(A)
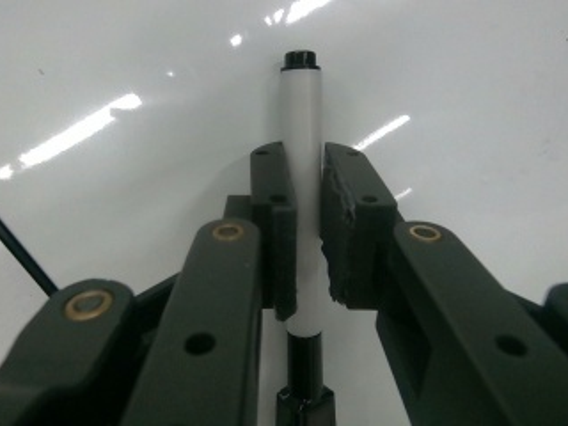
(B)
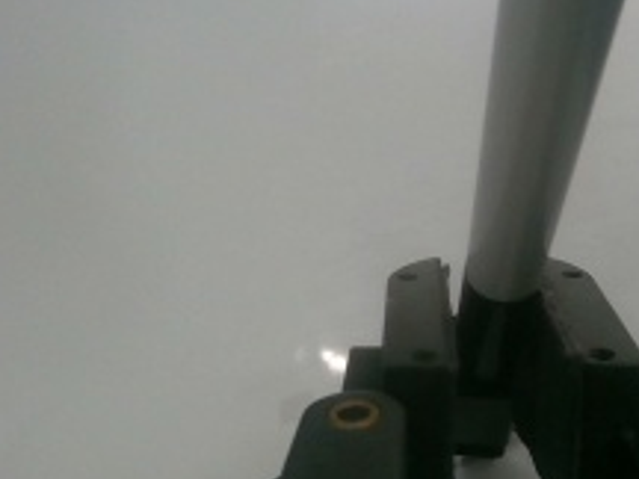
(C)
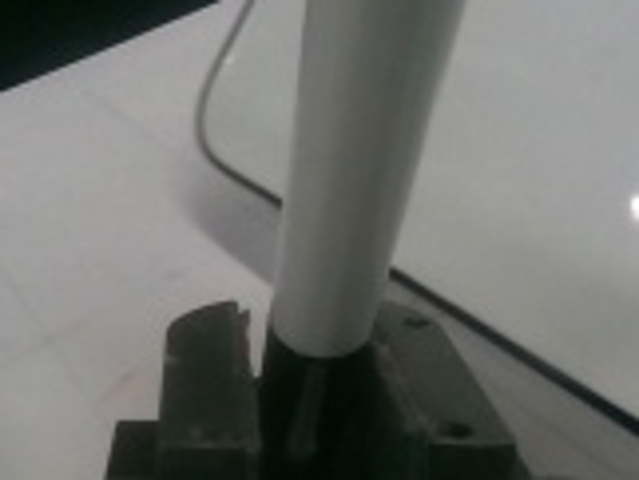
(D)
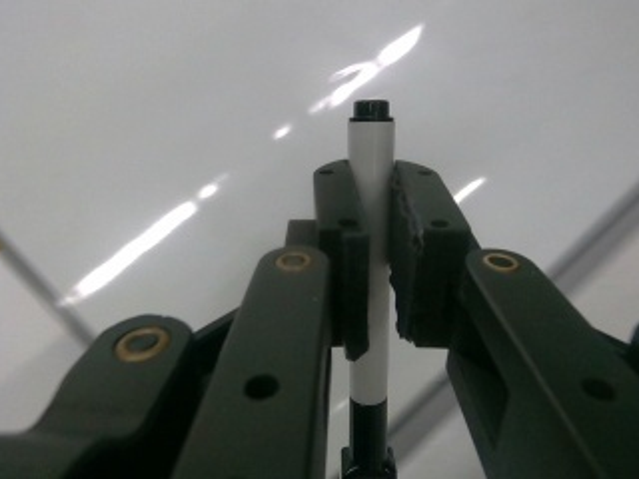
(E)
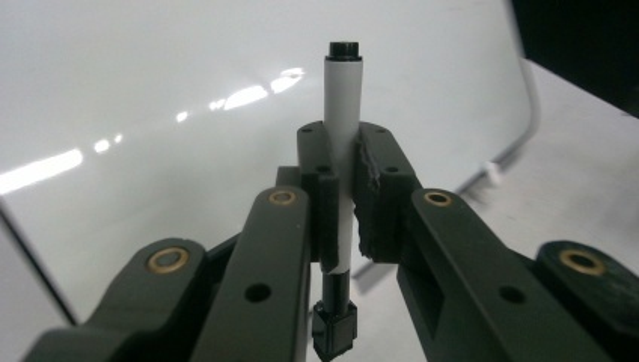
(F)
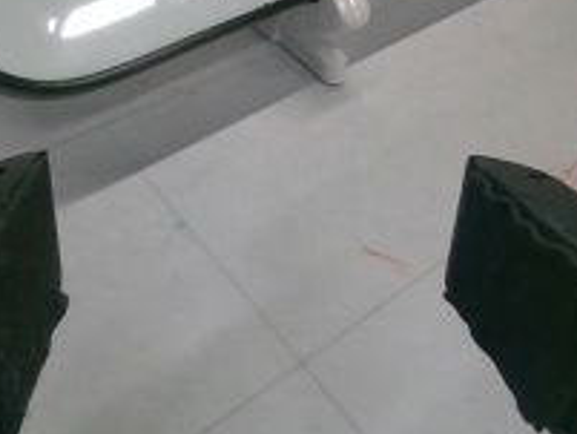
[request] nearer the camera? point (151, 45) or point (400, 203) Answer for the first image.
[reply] It looks like point (151, 45) is nearer.
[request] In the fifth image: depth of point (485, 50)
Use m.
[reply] Point (485, 50) sits about 0.289 m away.
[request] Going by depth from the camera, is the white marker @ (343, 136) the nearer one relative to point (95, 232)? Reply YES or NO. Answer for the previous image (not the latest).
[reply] YES
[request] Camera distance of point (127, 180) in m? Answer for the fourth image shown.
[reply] It's about 0.163 m away.
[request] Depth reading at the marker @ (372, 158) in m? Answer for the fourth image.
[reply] Around 0.108 m.
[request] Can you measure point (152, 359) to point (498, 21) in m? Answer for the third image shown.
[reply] 0.143 m or so.
